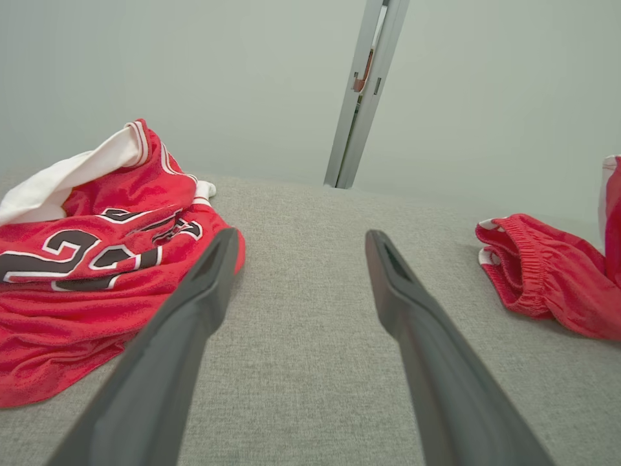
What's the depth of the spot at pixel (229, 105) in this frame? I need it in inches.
approx. 26.1 in
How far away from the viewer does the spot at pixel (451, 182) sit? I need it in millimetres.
approx. 840 mm
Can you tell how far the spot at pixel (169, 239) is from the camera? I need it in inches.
approx. 8.8 in
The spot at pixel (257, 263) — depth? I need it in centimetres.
approx. 28.4 cm
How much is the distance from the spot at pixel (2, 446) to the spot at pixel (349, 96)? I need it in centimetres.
approx. 72.2 cm
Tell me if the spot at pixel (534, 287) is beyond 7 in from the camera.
yes
